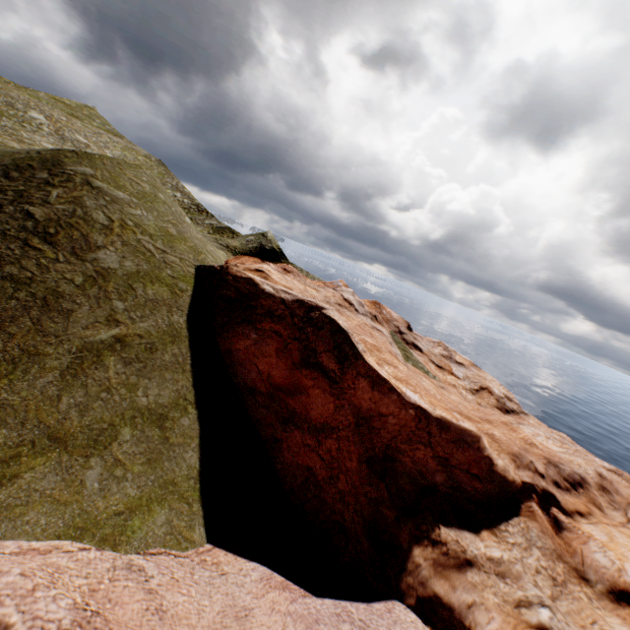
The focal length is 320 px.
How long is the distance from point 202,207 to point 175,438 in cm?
4417

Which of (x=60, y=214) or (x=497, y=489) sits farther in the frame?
(x=497, y=489)

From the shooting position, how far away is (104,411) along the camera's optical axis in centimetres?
1328

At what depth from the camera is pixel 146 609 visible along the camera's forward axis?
9570 millimetres

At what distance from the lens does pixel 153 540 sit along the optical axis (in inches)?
463

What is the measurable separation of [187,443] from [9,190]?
1598cm

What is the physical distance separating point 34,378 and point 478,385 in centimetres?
3789

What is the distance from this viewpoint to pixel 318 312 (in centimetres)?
1906

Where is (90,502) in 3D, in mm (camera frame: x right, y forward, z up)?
(-8039, 11258, -6702)

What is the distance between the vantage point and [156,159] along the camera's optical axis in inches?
2201

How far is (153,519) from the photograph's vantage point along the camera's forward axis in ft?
40.1

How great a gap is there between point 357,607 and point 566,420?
9034 centimetres

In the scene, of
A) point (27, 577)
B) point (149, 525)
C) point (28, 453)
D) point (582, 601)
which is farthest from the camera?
point (582, 601)

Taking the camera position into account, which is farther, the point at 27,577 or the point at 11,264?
the point at 11,264

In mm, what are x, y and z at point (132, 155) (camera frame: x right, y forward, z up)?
(-29365, 50656, 25724)

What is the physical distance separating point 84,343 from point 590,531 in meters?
31.7

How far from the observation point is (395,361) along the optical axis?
888 inches

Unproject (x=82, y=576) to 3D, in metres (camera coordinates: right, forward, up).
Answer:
(-6.96, 9.42, -7.82)

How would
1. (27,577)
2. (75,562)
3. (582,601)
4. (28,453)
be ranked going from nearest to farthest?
(27,577) → (75,562) → (28,453) → (582,601)

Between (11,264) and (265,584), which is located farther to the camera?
(11,264)

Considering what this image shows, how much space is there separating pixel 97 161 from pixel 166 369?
49.7 feet

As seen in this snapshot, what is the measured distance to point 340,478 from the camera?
16.3 m

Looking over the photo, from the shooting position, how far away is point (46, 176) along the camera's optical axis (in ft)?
58.8
